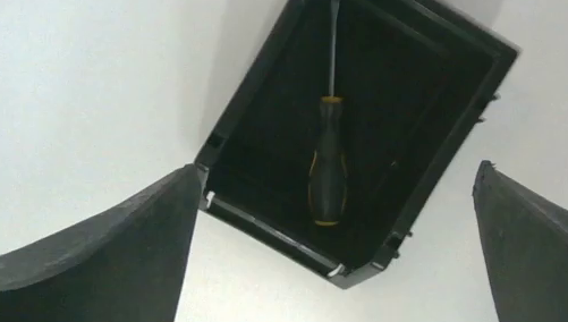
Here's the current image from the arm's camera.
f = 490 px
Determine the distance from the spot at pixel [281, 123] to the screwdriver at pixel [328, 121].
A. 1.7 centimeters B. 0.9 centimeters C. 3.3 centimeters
C
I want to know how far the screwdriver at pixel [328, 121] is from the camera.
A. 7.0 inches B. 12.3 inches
B
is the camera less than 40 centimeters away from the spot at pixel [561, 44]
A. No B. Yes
B
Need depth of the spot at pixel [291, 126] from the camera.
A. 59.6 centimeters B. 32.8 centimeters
B
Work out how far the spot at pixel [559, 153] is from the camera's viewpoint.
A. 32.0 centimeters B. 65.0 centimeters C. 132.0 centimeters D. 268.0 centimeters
A
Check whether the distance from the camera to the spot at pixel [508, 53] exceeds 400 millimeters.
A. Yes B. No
B
